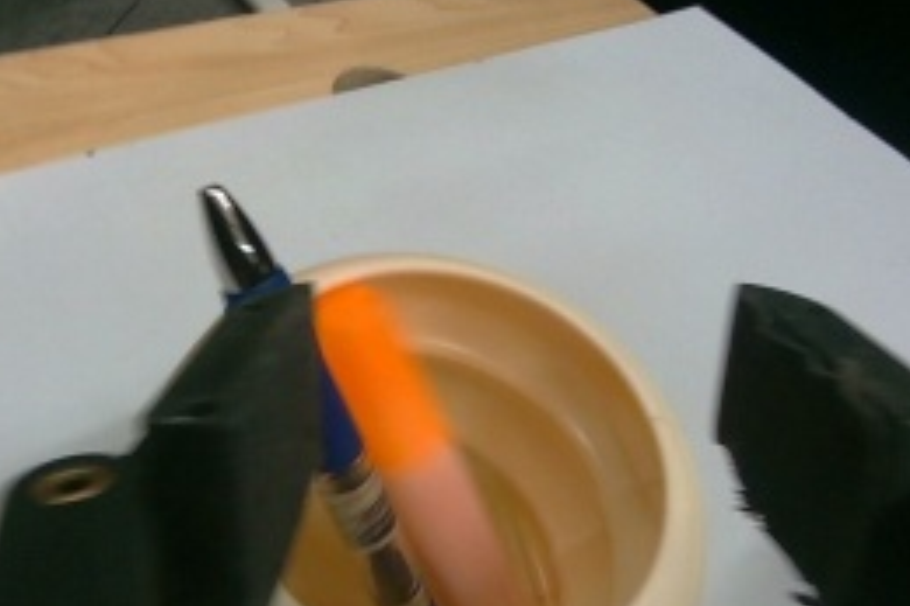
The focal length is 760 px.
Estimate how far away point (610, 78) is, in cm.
41.7
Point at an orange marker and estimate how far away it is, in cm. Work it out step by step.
Position in the image: (383, 380)
Edges: (391, 497), (463, 462)
Size in the image = √((463 - 391)² + (497 - 462)²) = 80 px
Physical size ≈ 1.6 cm
Distance = focal length × physical size / size in the image = 760 × 1.6 / 80 = 15.2 cm
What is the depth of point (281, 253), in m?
0.28
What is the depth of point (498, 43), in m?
0.45
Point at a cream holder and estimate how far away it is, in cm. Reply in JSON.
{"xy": [572, 443], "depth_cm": 16.5}
